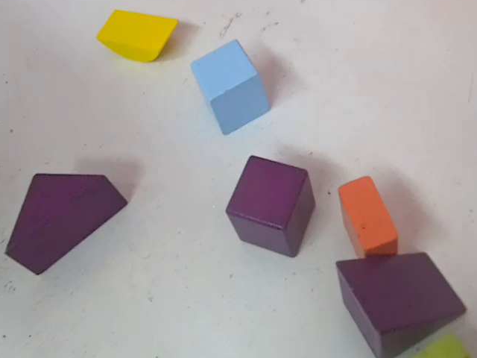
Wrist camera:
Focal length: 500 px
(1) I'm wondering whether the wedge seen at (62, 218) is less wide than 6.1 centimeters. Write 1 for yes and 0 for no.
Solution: 1
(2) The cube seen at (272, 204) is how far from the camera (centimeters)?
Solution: About 22 centimeters
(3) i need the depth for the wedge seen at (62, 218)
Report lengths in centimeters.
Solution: About 25 centimeters
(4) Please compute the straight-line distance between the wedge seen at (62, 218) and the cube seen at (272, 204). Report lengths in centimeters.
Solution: About 11 centimeters
